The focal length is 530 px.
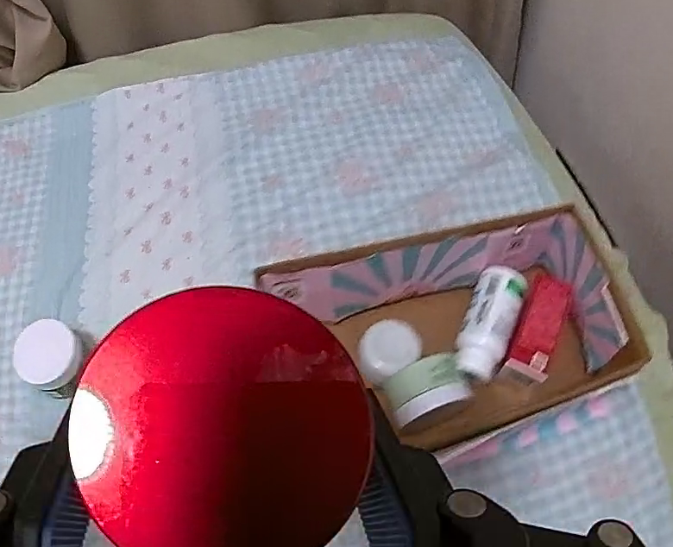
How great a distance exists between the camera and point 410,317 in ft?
1.661

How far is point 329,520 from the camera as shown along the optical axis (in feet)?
0.251

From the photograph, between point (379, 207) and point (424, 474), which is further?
point (379, 207)

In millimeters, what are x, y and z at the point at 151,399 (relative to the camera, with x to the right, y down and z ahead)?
(-28, 20, 77)

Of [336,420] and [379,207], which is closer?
[336,420]

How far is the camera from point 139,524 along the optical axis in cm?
6.9

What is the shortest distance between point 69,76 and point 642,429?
0.900m

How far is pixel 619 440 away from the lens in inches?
17.18

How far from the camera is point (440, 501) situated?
0.262 feet

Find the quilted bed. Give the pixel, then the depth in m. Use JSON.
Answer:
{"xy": [187, 161], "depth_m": 0.615}

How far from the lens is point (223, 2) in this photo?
76.8cm

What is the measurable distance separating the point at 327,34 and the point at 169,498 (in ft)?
2.606

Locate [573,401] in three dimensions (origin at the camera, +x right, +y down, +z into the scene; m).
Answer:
(0.193, 0.099, 0.384)

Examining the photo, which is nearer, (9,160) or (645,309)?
(645,309)

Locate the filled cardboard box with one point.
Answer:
[614,368]

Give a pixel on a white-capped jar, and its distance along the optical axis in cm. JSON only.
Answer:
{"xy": [47, 355], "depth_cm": 43.3}

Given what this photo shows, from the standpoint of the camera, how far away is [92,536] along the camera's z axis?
392mm

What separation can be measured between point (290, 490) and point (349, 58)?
2.354 feet

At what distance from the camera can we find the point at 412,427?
16.68 inches

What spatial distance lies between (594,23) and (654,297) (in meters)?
0.412
